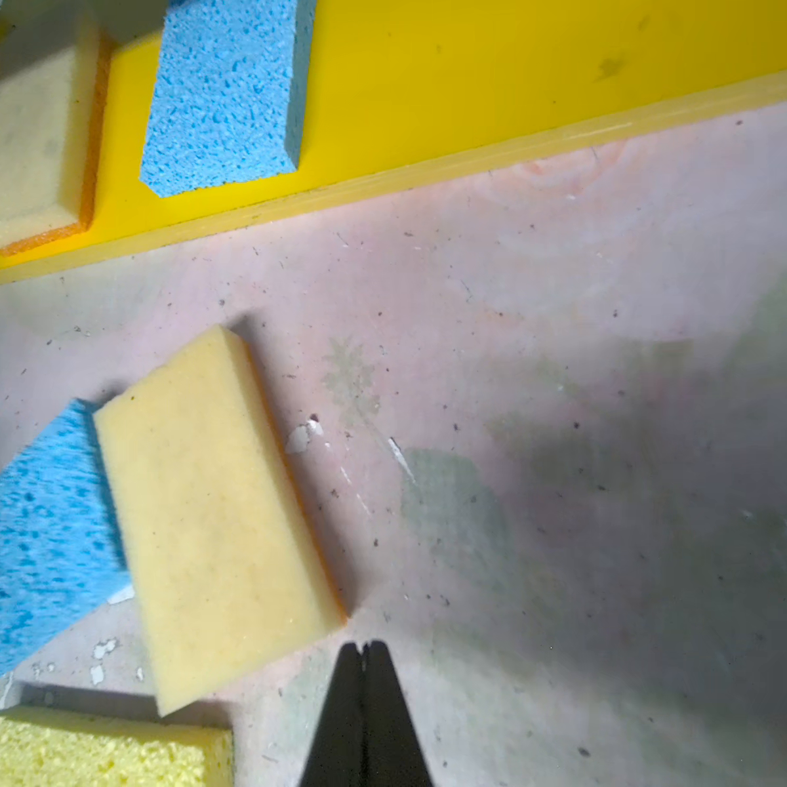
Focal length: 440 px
Looking at this picture, how long is the pale yellow sponge located at (236, 597) (m)?
Answer:
~0.112 metres
